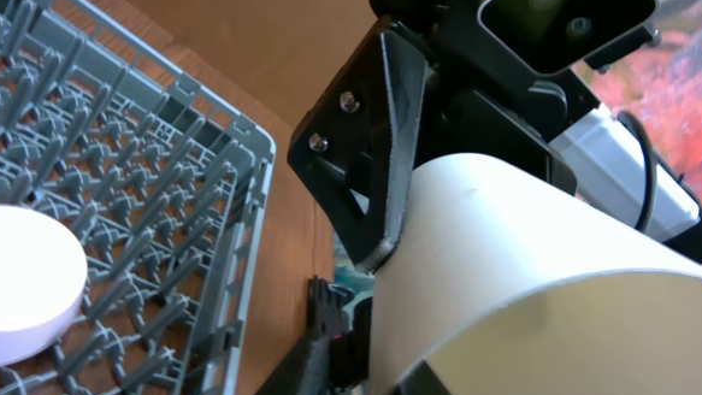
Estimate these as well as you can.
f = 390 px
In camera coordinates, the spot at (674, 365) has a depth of 0.10 metres.
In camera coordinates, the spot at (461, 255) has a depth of 0.08 metres.
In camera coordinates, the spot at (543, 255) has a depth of 0.07 metres.
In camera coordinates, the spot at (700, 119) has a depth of 0.98 metres.
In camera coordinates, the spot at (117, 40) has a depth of 0.50 metres.
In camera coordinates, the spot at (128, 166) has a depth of 0.49 metres.
